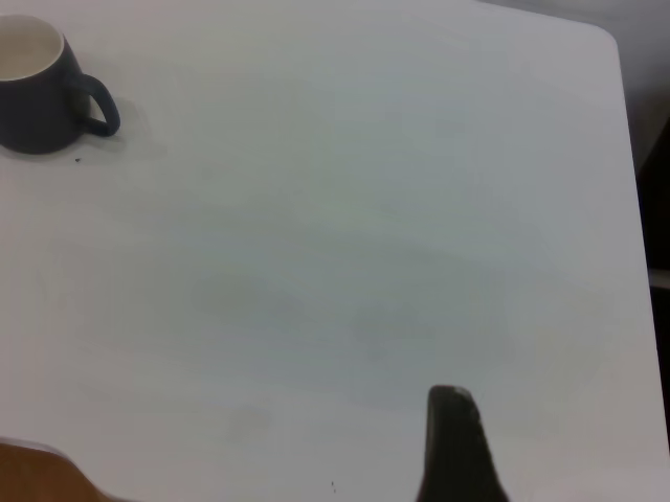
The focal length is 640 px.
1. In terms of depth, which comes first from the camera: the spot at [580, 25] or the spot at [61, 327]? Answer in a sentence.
Checking the spot at [580, 25] against the spot at [61, 327], the one with less depth is the spot at [61, 327].
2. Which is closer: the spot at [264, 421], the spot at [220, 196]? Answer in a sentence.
Weighing the spot at [264, 421] against the spot at [220, 196] for camera distance, the nearer is the spot at [264, 421].
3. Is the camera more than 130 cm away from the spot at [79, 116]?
nope
